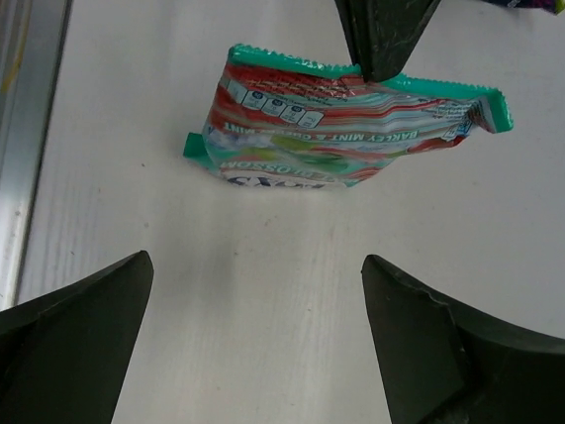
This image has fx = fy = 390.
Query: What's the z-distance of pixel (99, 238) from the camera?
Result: 25.3 cm
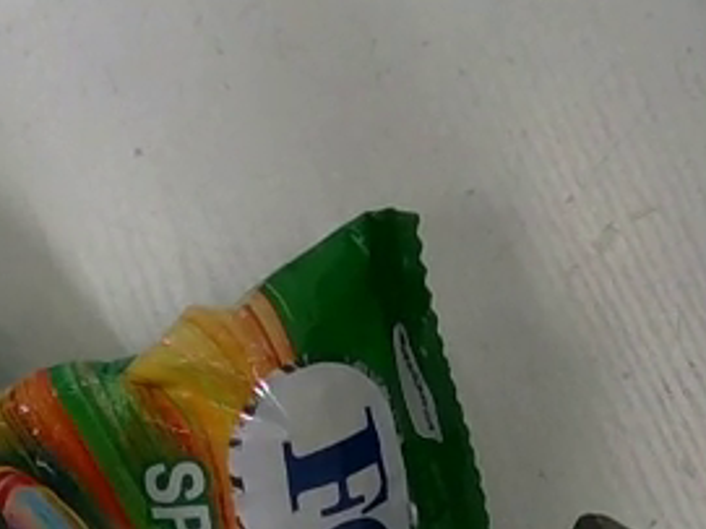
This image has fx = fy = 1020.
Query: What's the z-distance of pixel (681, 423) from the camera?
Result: 21.2 cm
